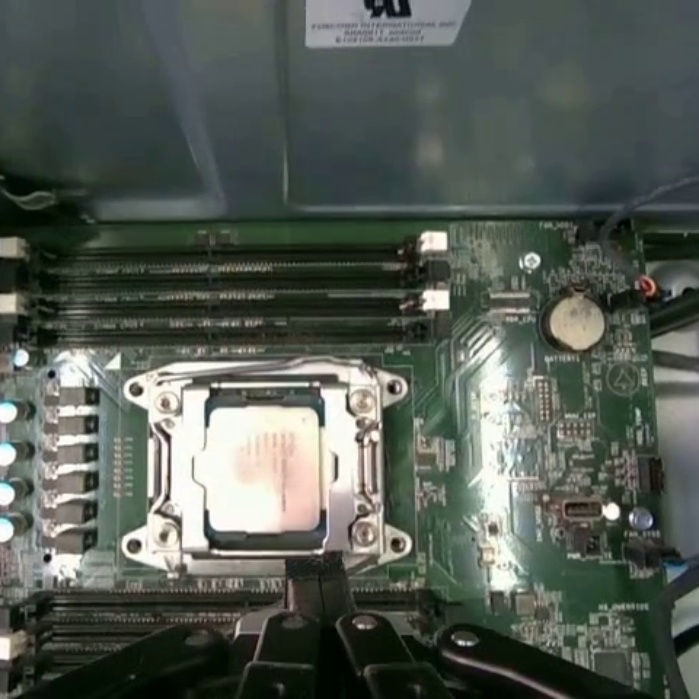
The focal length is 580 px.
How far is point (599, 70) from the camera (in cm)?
12.6
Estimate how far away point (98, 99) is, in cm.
14.0
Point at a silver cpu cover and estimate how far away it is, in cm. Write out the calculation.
Location: (267, 465)
Endpoints: (148, 470), (384, 463)
Apparent size = √((384 − 148)² + (470 − 463)²) = 236 px
Real size ≈ 8.3 cm
Distance = focal length × real size ÷ apparent size = 580 × 8.3 ÷ 236 = 20.4 cm
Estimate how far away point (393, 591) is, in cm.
20.1
